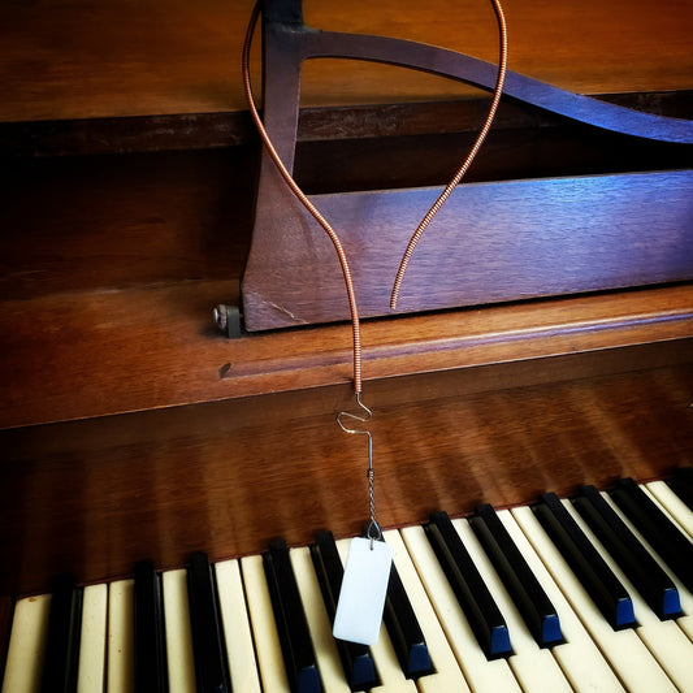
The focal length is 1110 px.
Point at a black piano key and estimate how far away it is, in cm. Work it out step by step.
Location: (330, 597)
Endpoints: (317, 533), (364, 688)
Size in pixels = √((364 - 317)² + (688 - 533)²) = 162 px
True size ≈ 9.2 cm
Distance from the camera = focal length · true size / size in pixels = 1110 · 9.2 / 162 = 63.0 cm
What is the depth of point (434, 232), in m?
0.608
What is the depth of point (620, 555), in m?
0.681
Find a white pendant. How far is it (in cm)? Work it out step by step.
Location: (363, 592)
Endpoints: (354, 641), (373, 541)
Size in pixels = √((373 - 354)² + (641 - 541)²) = 102 px
True size ≈ 5.5 cm
Distance from the camera = focal length · true size / size in pixels = 1110 · 5.5 / 102 = 59.9 cm
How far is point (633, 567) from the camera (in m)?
0.672
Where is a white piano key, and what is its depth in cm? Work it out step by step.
Location: (520, 636)
Endpoints: (459, 520), (551, 692)
Size in pixels = √((551 - 459)² + (692 - 520)²) = 195 px
True size ≈ 11.0 cm
Distance from the camera = focal length · true size / size in pixels = 1110 · 11.0 / 195 = 62.6 cm
